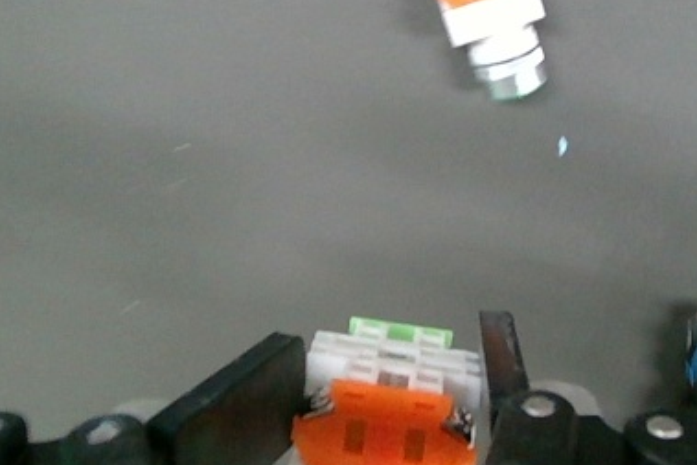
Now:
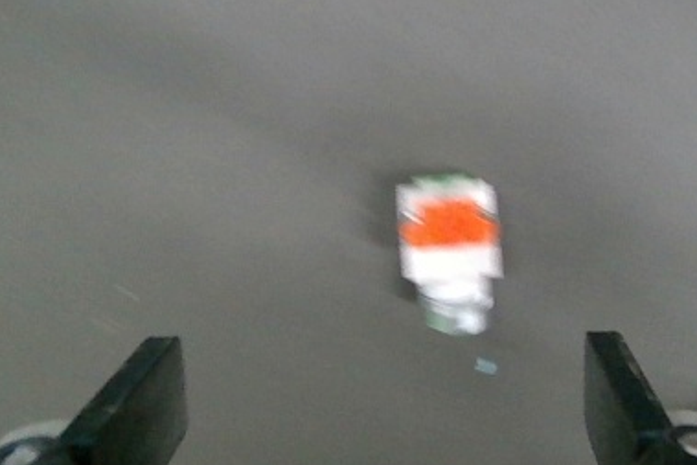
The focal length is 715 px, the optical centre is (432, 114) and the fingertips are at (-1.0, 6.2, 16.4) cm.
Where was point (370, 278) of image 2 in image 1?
[420, 74]
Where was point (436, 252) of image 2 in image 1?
[474, 4]
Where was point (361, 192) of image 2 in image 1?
out of view
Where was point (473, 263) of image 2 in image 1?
[513, 9]
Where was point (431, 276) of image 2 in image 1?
[475, 36]
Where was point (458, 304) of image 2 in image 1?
[510, 61]
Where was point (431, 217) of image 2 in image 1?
out of view
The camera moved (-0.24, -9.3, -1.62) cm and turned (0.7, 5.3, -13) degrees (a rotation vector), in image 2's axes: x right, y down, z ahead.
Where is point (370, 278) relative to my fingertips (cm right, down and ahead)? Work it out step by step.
In image 1: (420, 74)
Lens distortion: small
With the camera's turn undone = (420, 74) rotated by (-0.7, -5.3, 13) degrees = (363, 73)
Shift in y = 73 - 278 = -205 px
Pixels from centre = 73 - 114 = -41 px
Depth = (focal length · move down - pixels from centre · move ahead) / shift = (715 · (-9.3) - (-41) · (-1.62)) / (-205) = (-6649.5 - 66.42) / (-205) = -6715.92 / (-205) = 32.8 cm
Right of the camera = (x - centre x) · depth / focal length = (370 - 432) · 32.8 / 715 = -2.8 cm
Down from the camera = (y - centre y) · depth / focal length = (278 - 114) · 32.8 / 715 = 7.5 cm
Offset = (right, down, depth) - fingertips = (-2.8, 7.5, 32.8) - (-1.0, 6.2, 16.4) = (-1.8, 1.3, 16.4) cm
Between the fingers? no
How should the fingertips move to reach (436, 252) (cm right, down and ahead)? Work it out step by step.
In image 1: (474, 4)
Lens distortion: small
With the camera's turn undone = (474, 4) rotated by (-0.7, -5.3, 13) degrees = (431, 18)
Shift in y = 18 - 252 = -234 px
Pixels from centre = 18 - 114 = -96 px
Depth = (focal length · move down - pixels from centre · move ahead) / shift = (715 · (-9.3) - (-96) · (-1.62)) / (-234) = (-6649.5 - 155.52) / (-234) = -6805.02 / (-234) = 29.1 cm
Right of the camera = (x - centre x) · depth / focal length = (436 - 432) · 29.1 / 715 = 0.2 cm
Down from the camera = (y - centre y) · depth / focal length = (252 - 114) · 29.1 / 715 = 5.6 cm
Offset = (right, down, depth) - fingertips = (0.2, 5.6, 29.1) - (-1.0, 6.2, 16.4) = (1.2, -0.6, 12.7) cm
Between the fingers? no
